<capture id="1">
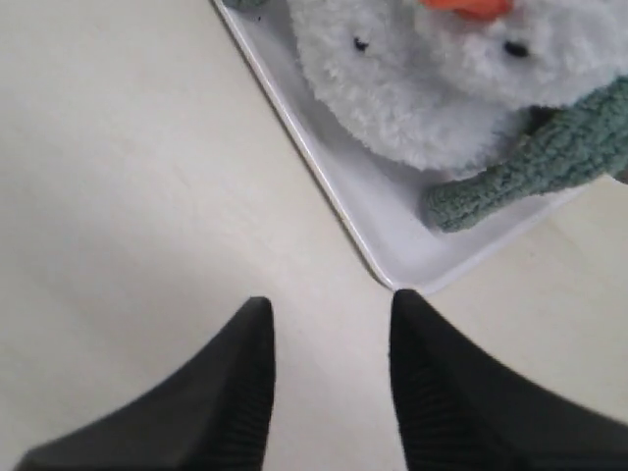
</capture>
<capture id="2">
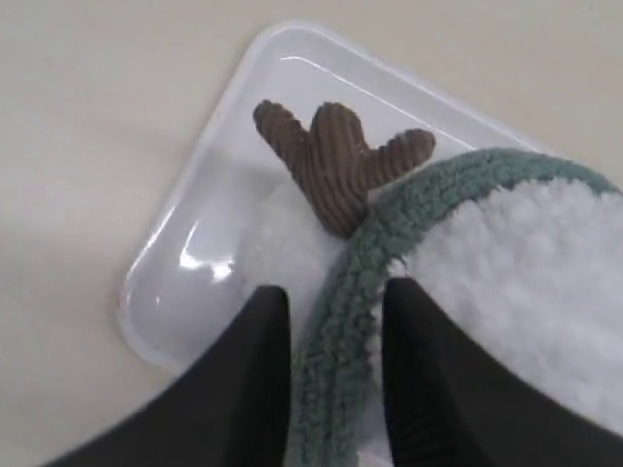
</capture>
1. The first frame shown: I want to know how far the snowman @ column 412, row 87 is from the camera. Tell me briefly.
Roughly 7.9 inches from the viewpoint.
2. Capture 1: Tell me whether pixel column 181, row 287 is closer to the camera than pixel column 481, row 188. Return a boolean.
False
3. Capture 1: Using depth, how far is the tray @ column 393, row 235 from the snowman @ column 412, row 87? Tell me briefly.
It's about 4.7 inches.
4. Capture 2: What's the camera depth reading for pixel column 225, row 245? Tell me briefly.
Roughly 13.4 inches.
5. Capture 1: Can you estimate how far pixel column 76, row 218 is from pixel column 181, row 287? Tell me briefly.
Around 2.6 inches, point to point.
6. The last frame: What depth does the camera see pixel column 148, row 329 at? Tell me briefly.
Approximately 13.0 inches.
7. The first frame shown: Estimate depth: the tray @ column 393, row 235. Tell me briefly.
It's 11.8 inches away.
